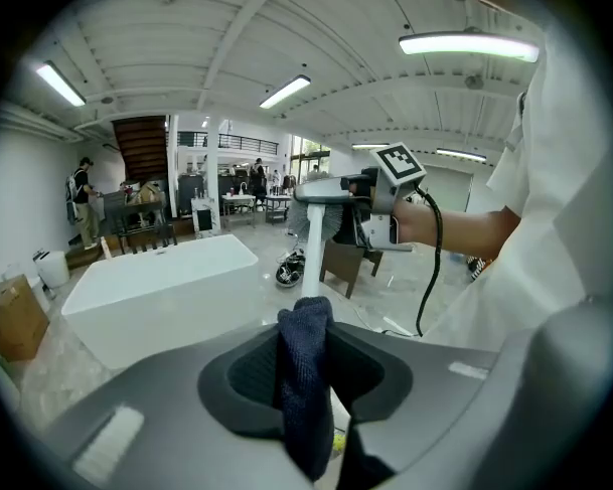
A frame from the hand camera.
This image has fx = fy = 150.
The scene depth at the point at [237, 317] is 111.7 centimetres.
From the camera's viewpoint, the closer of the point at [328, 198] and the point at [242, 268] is the point at [328, 198].
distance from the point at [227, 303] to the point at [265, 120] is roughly 416.2 centimetres
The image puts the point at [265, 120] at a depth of 311.0 centimetres.
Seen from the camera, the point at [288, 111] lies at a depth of 288.7 centimetres.
